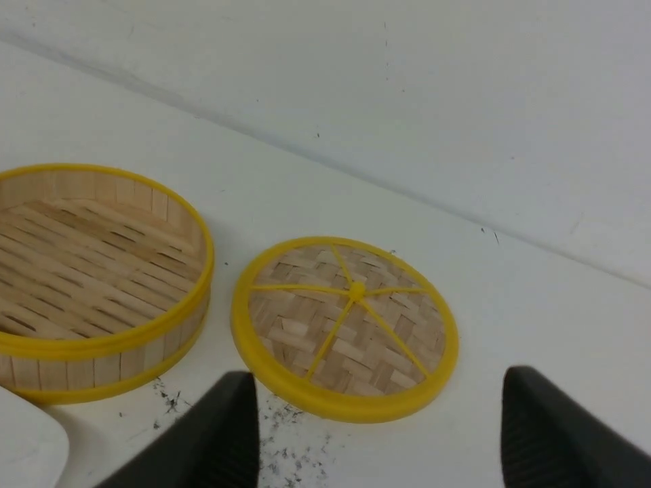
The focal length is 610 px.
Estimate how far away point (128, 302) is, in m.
0.512
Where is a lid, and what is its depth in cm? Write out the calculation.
Location: (345, 334)
Endpoints: (233, 299), (455, 360)
Span in the image = √((455 − 233)² + (360 − 299)²) = 230 px
Real span ≈ 21.3 cm
Distance from the camera = focal length × real span / span in the image = 610 × 21.3 / 230 = 56.5 cm
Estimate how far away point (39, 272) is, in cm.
51.3
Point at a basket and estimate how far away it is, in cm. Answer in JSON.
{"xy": [62, 253], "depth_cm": 53.5}
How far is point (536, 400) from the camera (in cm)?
10.0
